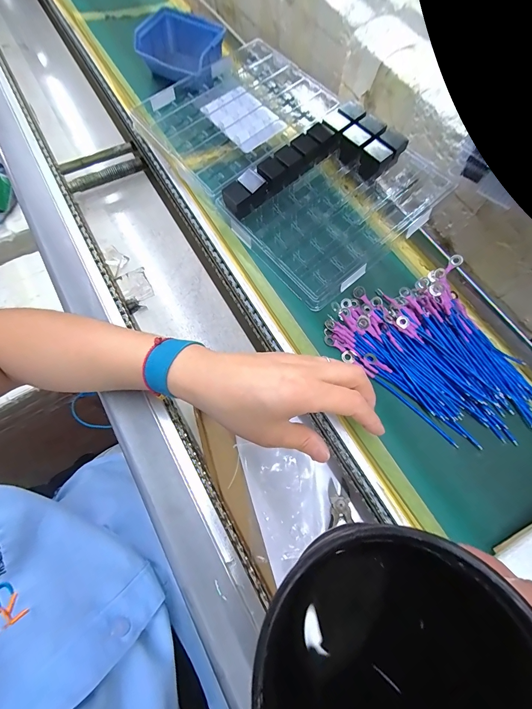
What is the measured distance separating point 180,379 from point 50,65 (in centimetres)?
123.6

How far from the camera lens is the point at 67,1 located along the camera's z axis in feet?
1.714

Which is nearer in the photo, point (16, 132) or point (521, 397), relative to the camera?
point (521, 397)

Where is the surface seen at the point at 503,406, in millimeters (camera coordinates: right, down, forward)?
(227, 50, 297)

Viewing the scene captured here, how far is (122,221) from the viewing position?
521 millimetres

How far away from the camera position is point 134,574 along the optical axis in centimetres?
23.6

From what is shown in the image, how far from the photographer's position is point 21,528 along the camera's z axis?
19.8 cm

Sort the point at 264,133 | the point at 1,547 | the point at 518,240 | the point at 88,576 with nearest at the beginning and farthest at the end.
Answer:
the point at 1,547 → the point at 88,576 → the point at 518,240 → the point at 264,133

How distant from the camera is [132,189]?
0.559 meters

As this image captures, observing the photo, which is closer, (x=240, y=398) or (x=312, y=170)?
(x=240, y=398)

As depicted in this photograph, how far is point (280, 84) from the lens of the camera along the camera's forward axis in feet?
1.390

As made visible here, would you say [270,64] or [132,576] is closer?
[132,576]

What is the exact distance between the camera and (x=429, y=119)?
0.377m

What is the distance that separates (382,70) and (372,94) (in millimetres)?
31

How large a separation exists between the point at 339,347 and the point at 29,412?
0.590 metres

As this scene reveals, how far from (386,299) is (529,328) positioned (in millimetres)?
215

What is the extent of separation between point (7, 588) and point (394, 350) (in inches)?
13.26

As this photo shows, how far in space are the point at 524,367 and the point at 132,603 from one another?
1.303 ft

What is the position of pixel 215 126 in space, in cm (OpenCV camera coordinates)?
(-6.6, -29.7, 40.6)

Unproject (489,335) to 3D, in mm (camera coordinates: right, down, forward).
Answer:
(235, -20, 326)

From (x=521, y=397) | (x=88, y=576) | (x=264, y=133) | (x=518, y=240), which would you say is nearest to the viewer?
(x=88, y=576)

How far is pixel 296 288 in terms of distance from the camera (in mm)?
330

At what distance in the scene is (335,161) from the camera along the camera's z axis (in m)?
0.380
